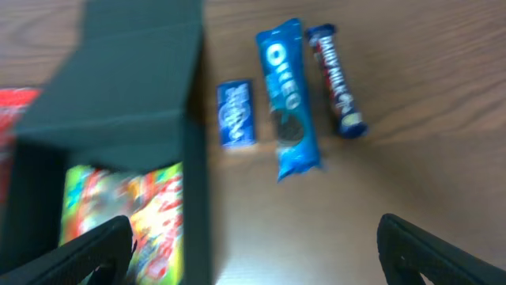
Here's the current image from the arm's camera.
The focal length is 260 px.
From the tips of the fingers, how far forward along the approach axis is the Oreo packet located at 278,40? It's 25.2 cm.
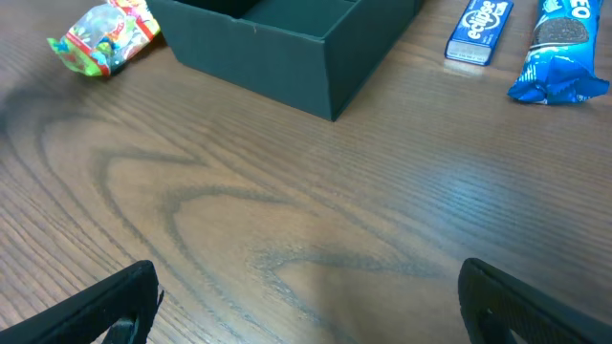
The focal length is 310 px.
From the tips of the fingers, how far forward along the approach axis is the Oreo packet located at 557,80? It's 15.8 cm.
